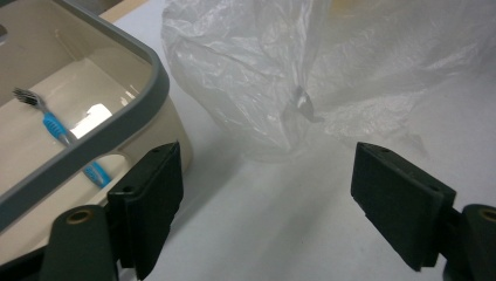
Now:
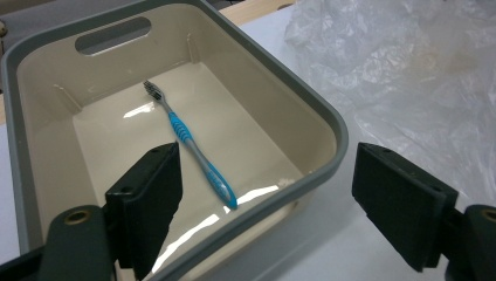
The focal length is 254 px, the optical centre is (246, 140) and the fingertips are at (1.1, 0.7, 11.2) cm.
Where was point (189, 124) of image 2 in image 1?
[68, 120]
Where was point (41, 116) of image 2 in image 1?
out of view
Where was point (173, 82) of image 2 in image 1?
[55, 84]
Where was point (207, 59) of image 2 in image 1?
[90, 54]
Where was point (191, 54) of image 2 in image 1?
[69, 51]
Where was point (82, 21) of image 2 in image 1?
out of view
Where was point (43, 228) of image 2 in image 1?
out of view
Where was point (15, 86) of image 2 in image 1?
out of view
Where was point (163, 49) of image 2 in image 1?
[35, 54]
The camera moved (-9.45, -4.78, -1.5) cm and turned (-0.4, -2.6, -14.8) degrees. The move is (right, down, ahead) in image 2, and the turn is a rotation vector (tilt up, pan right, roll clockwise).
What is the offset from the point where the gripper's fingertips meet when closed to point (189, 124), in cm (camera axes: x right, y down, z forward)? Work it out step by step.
Match in image 1: (68, 120)
Lens distortion: small
With the camera's turn undone = (68, 120) rotated by (0.4, 2.6, 14.8) degrees = (95, 77)
Shift in x = 95 - 189 = -94 px
Pixels from centre = 95 - 246 = -151 px
Depth = (focal length * move right - pixels from centre * move ahead) / shift = (254 * (-9.45) - (-151) * (-1.5)) / (-94) = (-2400.3 - 226.5) / (-94) = -2626.8 / (-94) = 27.9 cm
Right of the camera = (x - centre x) * depth / focal length = (189 - 246) * 27.9 / 254 = -6.3 cm
Down from the camera = (y - centre y) * depth / focal length = (124 - 140) * 27.9 / 254 = -1.8 cm
Offset = (right, down, depth) - fingertips = (-6.3, -1.8, 27.9) - (1.1, 0.7, 11.2) = (-7.4, -2.5, 16.7) cm
Between the fingers? no
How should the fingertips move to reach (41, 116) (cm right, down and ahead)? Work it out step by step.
Match in image 1: out of view, so can't triangulate
Depth ≈ 22.3 cm
Right of the camera ≈ -18.2 cm
Down from the camera ≈ -2.1 cm
Offset = (right, down, depth) - fingertips = (-18.2, -2.1, 22.3) - (1.1, 0.7, 11.2) = (-19.3, -2.8, 11.1) cm
Between the fingers? no
